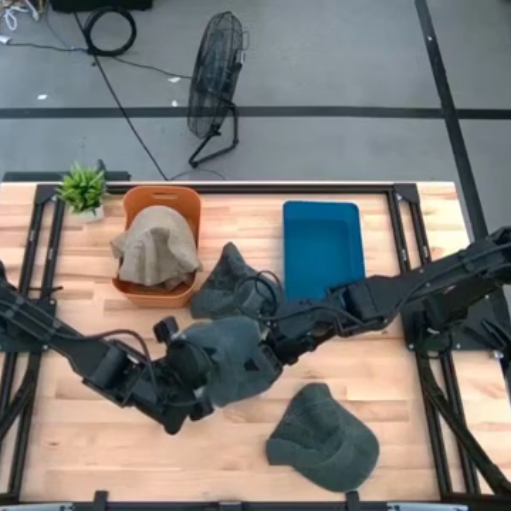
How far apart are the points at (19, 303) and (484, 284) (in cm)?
74.6
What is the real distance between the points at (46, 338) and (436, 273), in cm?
57.6
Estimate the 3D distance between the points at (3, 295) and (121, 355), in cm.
18.5
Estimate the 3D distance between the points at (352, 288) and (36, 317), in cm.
47.2
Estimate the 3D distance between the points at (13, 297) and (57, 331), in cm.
7.7
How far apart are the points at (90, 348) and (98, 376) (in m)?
0.043
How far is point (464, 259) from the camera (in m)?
0.658
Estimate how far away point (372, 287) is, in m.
0.693
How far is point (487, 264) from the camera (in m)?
0.643
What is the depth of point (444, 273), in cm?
66.4
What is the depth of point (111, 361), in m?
0.663
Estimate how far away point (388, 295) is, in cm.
68.2
